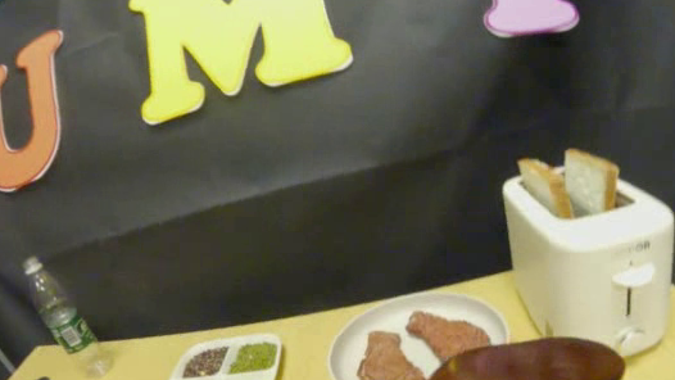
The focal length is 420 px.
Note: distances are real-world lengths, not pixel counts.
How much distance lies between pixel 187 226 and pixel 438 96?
1.555 ft

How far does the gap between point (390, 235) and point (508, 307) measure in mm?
249

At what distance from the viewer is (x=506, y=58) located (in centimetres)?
59.4

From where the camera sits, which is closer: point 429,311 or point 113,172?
point 429,311

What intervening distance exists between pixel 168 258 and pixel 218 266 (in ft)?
0.322

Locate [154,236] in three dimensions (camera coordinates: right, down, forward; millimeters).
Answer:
(-330, 83, 682)

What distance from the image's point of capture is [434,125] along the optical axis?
24.65 inches

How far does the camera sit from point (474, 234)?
65.5cm

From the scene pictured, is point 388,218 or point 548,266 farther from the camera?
point 388,218

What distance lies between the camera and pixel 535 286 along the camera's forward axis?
1.238 feet

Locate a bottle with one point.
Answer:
[60,319]

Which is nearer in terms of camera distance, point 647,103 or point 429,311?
point 429,311

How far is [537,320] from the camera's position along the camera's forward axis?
39.5cm

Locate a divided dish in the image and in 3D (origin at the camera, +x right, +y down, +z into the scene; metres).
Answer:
(223,372), at (-0.157, 0.254, 0.466)

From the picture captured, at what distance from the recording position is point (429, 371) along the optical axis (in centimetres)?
38.3

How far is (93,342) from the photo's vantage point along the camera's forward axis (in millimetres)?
542

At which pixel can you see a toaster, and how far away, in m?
(590, 271), 0.278 m

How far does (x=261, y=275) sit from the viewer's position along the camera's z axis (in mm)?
687

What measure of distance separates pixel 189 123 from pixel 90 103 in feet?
0.736

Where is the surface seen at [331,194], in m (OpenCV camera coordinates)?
(-0.010, 0.008, 0.654)
